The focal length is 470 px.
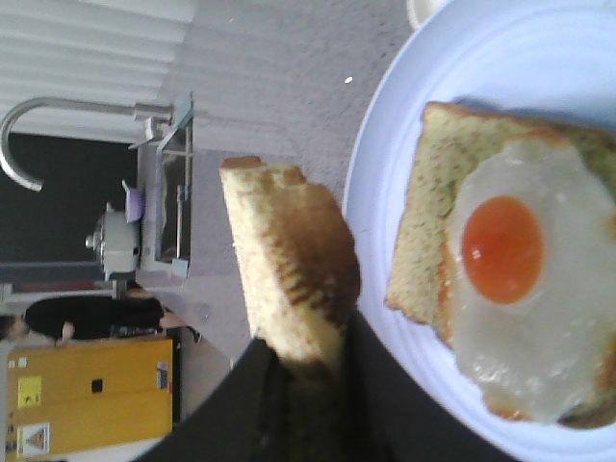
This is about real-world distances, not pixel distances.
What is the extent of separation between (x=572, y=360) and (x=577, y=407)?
1.8 cm

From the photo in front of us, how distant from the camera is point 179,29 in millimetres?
1144

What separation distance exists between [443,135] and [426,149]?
0.044ft

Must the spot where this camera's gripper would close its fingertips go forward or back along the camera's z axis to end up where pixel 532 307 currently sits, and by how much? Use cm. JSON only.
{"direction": "forward", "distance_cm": 6.1}

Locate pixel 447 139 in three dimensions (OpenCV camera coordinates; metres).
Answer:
(0.071, -0.041, 0.238)

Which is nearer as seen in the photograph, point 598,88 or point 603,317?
point 603,317

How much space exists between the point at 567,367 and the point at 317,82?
335 millimetres

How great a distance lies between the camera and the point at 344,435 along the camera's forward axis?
3.49 inches

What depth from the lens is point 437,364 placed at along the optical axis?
265 millimetres

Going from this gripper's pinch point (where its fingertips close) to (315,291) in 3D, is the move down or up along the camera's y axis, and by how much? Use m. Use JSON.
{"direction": "up", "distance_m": 0.018}

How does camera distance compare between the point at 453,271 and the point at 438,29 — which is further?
the point at 438,29

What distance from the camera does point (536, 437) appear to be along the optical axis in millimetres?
208

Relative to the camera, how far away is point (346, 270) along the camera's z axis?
0.095 meters

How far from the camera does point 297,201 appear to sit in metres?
0.099

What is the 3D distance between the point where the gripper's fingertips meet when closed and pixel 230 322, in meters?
0.571

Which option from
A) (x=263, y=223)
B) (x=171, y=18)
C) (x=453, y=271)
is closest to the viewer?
(x=263, y=223)

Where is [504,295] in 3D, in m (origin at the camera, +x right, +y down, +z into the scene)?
(0.078, 0.029, 0.185)

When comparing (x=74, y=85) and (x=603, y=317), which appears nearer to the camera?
(x=603, y=317)

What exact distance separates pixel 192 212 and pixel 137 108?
19.89 inches

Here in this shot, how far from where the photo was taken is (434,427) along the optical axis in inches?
2.68

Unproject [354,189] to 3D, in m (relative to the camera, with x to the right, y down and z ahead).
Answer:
(0.032, -0.020, 0.303)

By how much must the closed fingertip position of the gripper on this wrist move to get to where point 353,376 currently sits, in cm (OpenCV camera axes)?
(0.6, -0.3, -2.9)

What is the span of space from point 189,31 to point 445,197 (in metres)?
1.008

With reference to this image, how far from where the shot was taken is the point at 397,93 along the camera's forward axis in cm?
27.3

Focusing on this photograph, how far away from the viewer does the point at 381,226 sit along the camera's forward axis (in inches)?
11.92

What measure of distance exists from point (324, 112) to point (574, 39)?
24.2 centimetres

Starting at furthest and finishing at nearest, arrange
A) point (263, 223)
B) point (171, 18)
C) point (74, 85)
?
1. point (74, 85)
2. point (171, 18)
3. point (263, 223)
